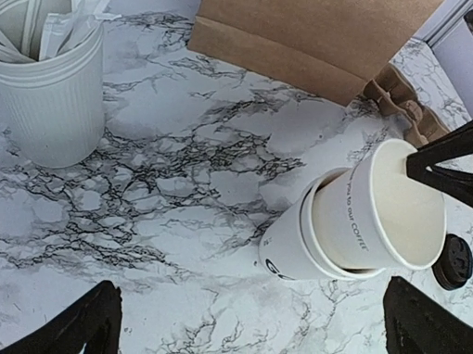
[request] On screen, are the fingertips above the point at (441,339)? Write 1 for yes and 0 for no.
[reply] 1
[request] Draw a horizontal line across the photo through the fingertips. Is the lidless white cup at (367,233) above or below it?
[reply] above
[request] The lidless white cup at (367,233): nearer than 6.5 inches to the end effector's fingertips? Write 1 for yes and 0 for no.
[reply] 1
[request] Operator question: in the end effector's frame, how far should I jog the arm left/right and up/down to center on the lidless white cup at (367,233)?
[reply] right 2.7 inches; down 1.3 inches
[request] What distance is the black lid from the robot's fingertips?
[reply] 16.9 inches
